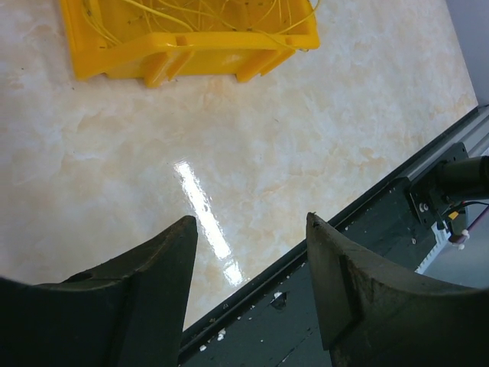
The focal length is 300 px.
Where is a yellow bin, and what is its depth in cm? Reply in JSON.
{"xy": [155, 41], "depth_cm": 17.3}
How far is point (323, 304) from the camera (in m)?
0.112
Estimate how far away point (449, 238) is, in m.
0.468
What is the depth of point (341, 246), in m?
0.101
